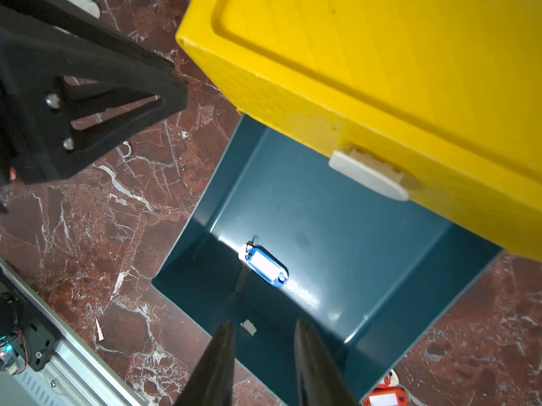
camera to the drawer seen at (365, 251) distance pls
1: 46.2 cm
2: 21.7 cm
Answer: 2: 21.7 cm
The gripper should point straight at the yellow box seen at (455, 82). How far must it move in each in-plane direction?
1: 5.9 cm to the left, 8.6 cm down
2: 5.9 cm to the right, 8.6 cm down
3: 5.9 cm to the right, 8.6 cm up
4: 5.9 cm to the left, 8.6 cm up
Answer: 3: 5.9 cm to the right, 8.6 cm up
I'm aiming for the drawer seen at (365, 251): left or right from here?
1: right
2: left
Answer: 1: right
Would the yellow box seen at (455, 82) remain out ahead of the end effector after it moves 4.1 cm forward?
1: Yes
2: No
Answer: 2: No
